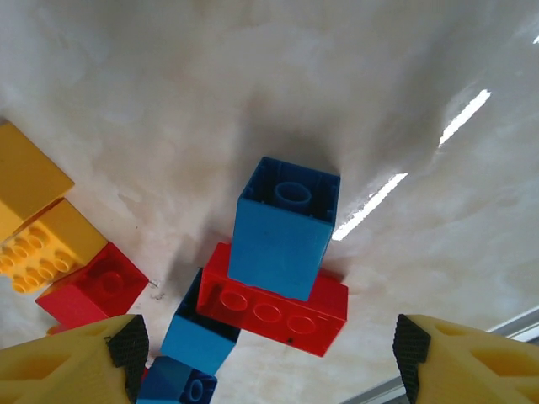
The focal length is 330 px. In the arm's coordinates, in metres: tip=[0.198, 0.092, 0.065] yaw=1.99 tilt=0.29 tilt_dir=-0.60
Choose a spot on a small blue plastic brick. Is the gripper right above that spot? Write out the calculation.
Small blue plastic brick: at (286, 231)
Where the gripper would land: (290, 264)
Offset right in the image ≈ -0.002 m
Offset up in the image ≈ 0.014 m
Image right, in the arm's axes = (cos(yaw), sin(yaw)) = (cos(1.99), sin(1.99)) = (-0.407, 0.913)
Image up, in the arm's axes = (-sin(yaw), cos(yaw)) = (-0.913, -0.407)
Move = offset right * image right + offset up * image up = -0.002 * (-0.407, 0.913) + 0.014 * (-0.913, -0.407) = (-0.012, -0.008) m
Target = tip + move = (0.198, 0.092) + (-0.012, -0.008) = (0.186, 0.084) m
Length of the move = sqrt((-0.012)^2 + (-0.008)^2) = 0.014 m
Lined up (within 0.02 m)? 0.014 < 0.02, so yes
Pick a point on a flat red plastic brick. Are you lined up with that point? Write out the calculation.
Flat red plastic brick: at (278, 307)
Where the gripper would land: (290, 264)
Offset right in the image ≈ -0.006 m
Offset up in the image ≈ -0.036 m
Image right, in the arm's axes = (cos(yaw), sin(yaw)) = (cos(1.99), sin(1.99)) = (-0.407, 0.913)
Image up, in the arm's axes = (-sin(yaw), cos(yaw)) = (-0.913, -0.407)
Move = offset right * image right + offset up * image up = -0.006 * (-0.407, 0.913) + (-0.036) * (-0.913, -0.407) = (0.035, 0.009) m
Target = tip + move = (0.198, 0.092) + (0.035, 0.009) = (0.233, 0.101) m
Length of the move = sqrt(0.035^2 + 0.009^2) = 0.036 m
Lined up (within 0.02 m)? 0.036 >= 0.02, so no
